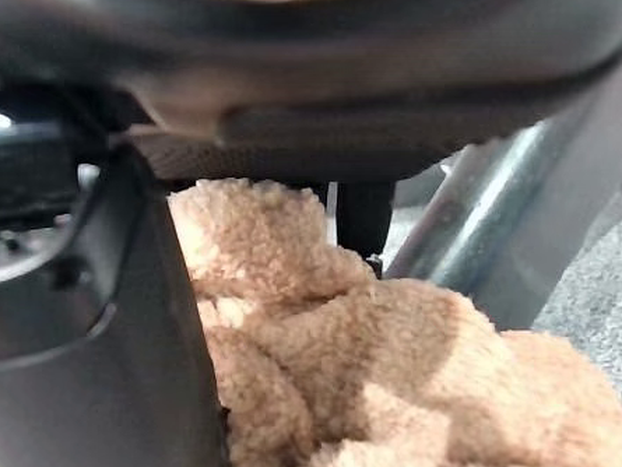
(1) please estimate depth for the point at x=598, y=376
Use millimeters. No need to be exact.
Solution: 90 mm
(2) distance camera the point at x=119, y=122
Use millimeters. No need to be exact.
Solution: 53 mm
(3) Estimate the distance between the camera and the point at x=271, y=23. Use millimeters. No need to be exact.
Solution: 43 mm
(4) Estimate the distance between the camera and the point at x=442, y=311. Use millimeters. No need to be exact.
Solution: 83 mm
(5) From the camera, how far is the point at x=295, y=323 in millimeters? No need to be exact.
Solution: 78 mm
